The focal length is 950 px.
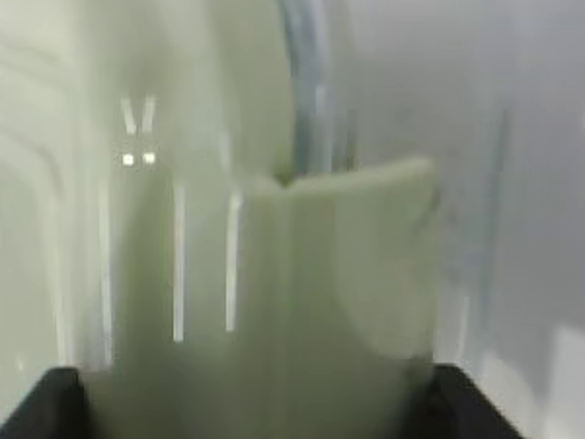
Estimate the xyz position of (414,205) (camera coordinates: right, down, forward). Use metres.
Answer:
(0.012, -0.001, 0.097)

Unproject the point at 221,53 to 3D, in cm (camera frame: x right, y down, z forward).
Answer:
(-0.7, -1.6, 9.0)

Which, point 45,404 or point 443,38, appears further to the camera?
point 443,38

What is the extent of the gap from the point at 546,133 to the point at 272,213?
62 mm

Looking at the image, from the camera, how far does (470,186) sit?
149 millimetres

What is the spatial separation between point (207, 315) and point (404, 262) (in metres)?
0.021

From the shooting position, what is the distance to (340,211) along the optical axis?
0.298 ft

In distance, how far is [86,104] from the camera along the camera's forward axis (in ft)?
0.325

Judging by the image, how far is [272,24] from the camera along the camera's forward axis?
0.092m

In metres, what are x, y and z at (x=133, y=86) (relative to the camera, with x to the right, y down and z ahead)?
(-0.016, -0.013, 0.095)

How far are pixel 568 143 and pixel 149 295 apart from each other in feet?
0.220

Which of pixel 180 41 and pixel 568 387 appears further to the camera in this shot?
pixel 568 387

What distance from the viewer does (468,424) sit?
10.1 cm

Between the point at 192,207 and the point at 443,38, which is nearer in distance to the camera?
the point at 192,207

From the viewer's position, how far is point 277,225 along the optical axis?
0.293 ft

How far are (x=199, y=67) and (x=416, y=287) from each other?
1.25 inches

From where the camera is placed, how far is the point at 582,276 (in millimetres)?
136

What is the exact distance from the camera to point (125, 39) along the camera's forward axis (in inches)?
3.77

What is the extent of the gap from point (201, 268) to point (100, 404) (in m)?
0.023

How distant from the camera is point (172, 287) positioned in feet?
0.314

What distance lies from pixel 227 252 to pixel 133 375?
0.062 ft
